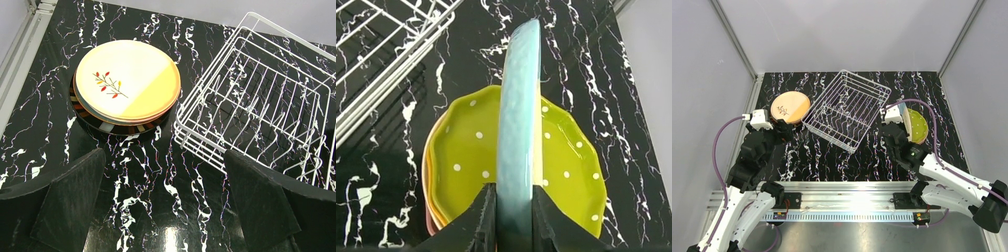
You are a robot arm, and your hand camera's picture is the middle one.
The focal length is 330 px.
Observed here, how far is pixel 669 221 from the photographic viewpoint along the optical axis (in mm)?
467

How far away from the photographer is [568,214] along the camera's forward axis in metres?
0.33

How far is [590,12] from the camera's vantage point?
631 millimetres

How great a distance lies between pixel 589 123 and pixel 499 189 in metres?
0.39

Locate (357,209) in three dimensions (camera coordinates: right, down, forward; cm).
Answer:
(-14.1, 8.1, 31.6)

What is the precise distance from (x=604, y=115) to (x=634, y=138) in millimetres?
60

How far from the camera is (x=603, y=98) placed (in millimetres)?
532

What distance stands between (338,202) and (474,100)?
16.2 cm

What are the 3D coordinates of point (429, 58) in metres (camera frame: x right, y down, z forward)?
(-0.095, -0.085, 0.433)

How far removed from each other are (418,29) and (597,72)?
294 mm

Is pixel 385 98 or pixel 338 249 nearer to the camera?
pixel 338 249

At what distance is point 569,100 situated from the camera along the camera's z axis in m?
0.50

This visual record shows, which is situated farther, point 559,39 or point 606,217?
point 559,39

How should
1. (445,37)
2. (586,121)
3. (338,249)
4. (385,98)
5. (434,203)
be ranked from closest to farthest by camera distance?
1. (338,249)
2. (434,203)
3. (385,98)
4. (445,37)
5. (586,121)

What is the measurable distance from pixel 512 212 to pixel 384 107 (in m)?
0.30

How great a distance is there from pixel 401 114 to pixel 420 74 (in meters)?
0.06

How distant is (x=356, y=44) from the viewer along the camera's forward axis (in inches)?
15.80

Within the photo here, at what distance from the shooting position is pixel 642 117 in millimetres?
551

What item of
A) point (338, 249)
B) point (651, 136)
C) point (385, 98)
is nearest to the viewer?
point (338, 249)

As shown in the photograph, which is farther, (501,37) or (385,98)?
(501,37)

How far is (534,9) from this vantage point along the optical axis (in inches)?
22.31

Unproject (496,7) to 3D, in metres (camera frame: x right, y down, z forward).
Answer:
(-0.012, -0.186, 0.531)

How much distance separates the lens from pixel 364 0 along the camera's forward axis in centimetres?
43.3
